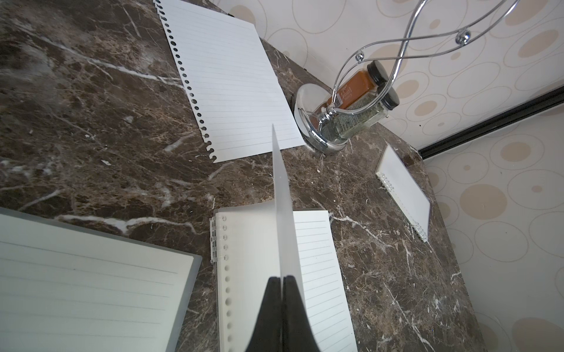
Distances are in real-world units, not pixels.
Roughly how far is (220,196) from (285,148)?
0.448 ft

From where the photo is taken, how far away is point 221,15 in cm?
34.4

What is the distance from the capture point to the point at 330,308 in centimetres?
26.2

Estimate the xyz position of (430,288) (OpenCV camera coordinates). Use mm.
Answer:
(330, 231, 430)

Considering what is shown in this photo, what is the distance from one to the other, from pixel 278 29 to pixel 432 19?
0.318 meters

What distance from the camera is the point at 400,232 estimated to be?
0.441 meters

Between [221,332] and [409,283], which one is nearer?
[221,332]

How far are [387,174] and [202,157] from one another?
44.0cm

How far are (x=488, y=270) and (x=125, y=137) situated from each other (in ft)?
2.909

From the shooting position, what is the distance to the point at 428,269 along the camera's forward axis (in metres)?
0.453

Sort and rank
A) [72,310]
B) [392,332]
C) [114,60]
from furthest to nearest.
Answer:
[392,332]
[114,60]
[72,310]

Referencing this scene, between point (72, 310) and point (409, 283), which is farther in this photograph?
point (409, 283)

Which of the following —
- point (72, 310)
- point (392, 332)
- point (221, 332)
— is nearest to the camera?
point (72, 310)

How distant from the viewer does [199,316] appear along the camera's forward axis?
0.180 m

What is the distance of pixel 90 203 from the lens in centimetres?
16.5

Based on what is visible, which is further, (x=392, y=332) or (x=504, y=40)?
(x=504, y=40)

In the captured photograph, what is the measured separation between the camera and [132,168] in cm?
19.1

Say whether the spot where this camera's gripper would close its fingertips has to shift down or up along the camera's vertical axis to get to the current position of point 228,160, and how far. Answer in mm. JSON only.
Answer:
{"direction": "up", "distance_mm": 69}

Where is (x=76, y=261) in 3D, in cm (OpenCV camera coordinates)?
(-15.1, 6.0, 14.6)

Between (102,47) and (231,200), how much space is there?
0.209 metres

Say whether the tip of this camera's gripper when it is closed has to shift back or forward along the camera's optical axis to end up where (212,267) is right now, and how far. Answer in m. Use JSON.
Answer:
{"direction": "forward", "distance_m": 0.105}

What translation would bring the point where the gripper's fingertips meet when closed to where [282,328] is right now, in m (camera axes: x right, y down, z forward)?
(0.001, 0.002, -0.023)

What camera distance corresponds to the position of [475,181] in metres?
0.636

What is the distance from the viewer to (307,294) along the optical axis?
24.9 cm

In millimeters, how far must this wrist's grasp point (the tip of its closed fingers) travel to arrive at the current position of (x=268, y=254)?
149

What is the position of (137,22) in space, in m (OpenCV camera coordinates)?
(-0.180, -0.182, 0.249)

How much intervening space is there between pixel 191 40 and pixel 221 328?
344mm
